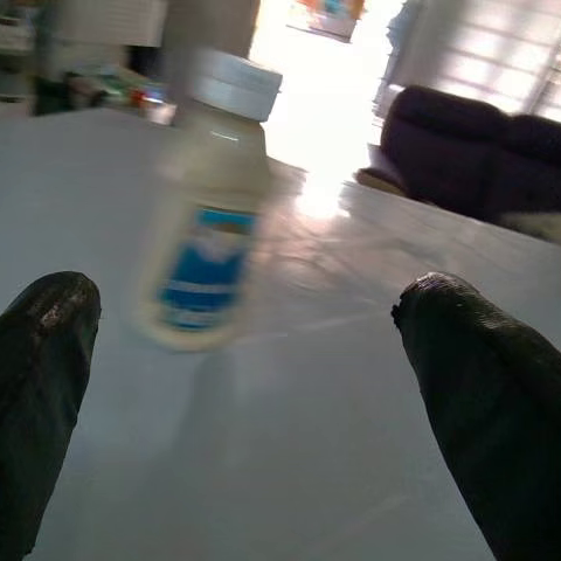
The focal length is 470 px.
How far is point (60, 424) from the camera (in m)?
0.078
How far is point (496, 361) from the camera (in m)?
0.071
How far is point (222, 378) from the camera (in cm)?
23.1
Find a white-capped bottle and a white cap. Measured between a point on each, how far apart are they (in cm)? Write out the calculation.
White-capped bottle: pixel (193, 279), depth ~ 22.4 cm
White cap: pixel (229, 82), depth ~ 18.9 cm
Gap across the image ~ 8.1 cm
Depth gap = 22.4 - 18.9 = 3.5 cm
Total distance = sqrt(gap across the image**2 + depth gap**2) = sqrt(8.1**2 + 3.5**2) = 8.8 cm
